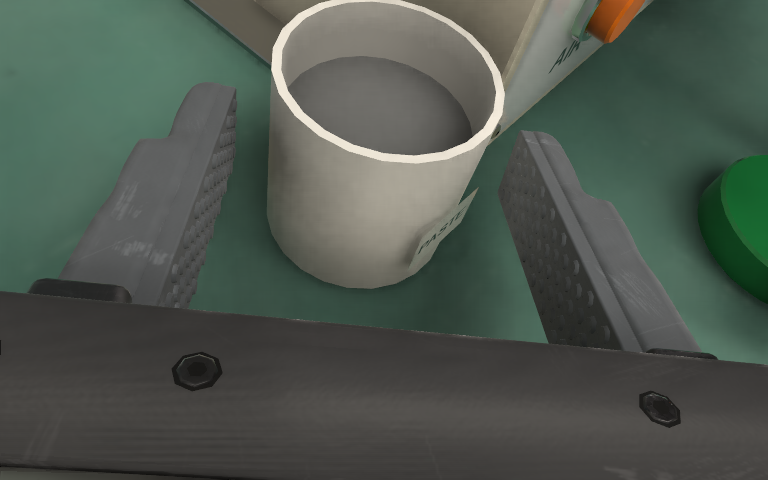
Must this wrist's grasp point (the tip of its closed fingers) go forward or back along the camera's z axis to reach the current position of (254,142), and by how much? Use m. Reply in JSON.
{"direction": "forward", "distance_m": 0.032}

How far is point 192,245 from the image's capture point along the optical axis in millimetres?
105

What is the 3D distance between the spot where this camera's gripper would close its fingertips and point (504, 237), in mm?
55

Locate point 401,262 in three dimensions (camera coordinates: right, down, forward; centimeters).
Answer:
(0.5, 0.6, 15.3)

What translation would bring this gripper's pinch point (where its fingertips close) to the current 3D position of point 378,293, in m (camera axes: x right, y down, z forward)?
(0.000, 0.039, 0.012)

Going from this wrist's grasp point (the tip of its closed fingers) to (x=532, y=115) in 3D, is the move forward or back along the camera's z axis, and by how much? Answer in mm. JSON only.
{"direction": "forward", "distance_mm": 62}

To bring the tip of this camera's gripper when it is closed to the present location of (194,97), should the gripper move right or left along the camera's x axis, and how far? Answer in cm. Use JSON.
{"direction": "left", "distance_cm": 4.0}

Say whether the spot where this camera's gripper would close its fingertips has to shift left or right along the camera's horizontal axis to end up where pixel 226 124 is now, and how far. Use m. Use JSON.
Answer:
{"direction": "left", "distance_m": 0.033}

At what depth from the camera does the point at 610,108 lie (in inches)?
8.79

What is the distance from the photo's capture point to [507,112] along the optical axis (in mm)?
188

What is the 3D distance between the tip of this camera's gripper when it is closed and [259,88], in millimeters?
65

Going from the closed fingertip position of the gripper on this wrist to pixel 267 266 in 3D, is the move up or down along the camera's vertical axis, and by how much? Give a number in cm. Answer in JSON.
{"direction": "down", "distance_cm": 3.2}

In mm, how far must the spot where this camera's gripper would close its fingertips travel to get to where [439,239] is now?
30

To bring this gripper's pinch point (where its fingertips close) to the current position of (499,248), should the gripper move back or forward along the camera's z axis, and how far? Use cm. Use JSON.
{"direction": "forward", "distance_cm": 2.8}

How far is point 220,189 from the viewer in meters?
0.127

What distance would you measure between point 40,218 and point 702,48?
0.261 metres

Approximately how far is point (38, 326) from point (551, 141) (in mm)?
119

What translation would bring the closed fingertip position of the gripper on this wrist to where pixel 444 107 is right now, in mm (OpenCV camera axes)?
(17, -9, 0)

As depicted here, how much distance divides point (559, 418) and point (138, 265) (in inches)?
2.41

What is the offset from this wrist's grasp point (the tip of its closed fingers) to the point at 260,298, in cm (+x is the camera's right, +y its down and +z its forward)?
(-3.0, 4.0, 0.4)
